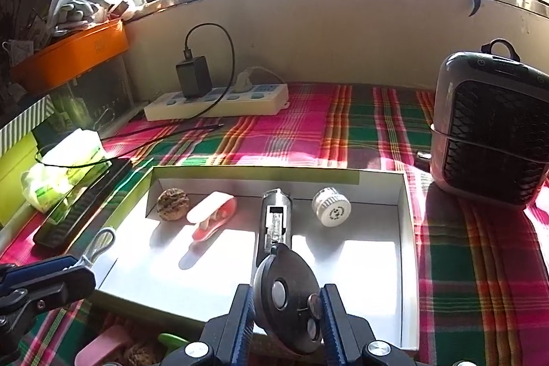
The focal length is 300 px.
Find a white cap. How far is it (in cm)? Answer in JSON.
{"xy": [329, 204], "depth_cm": 22.1}
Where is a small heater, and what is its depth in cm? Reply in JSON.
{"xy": [498, 113], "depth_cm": 17.4}
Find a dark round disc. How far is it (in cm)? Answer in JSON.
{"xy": [281, 274], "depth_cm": 10.9}
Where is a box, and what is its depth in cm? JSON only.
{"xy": [158, 278], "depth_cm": 22.1}
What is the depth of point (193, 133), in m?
0.412
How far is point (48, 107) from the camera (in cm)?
37.3
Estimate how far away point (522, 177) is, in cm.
18.9
